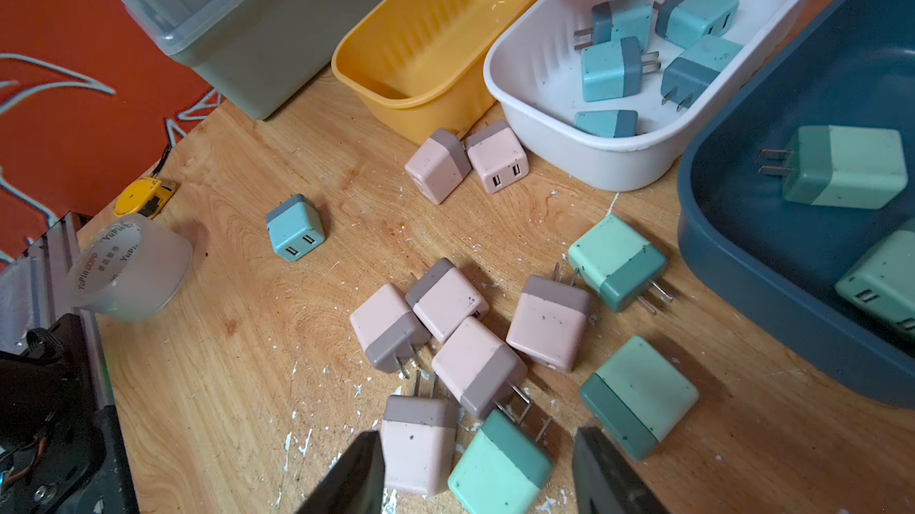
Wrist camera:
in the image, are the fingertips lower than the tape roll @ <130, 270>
yes

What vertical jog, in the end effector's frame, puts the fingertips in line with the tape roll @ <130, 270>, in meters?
down 0.073

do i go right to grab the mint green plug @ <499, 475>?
yes

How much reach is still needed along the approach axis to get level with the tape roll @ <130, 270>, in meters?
0.218

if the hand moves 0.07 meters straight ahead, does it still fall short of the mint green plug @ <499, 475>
no

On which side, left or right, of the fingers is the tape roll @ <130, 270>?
left

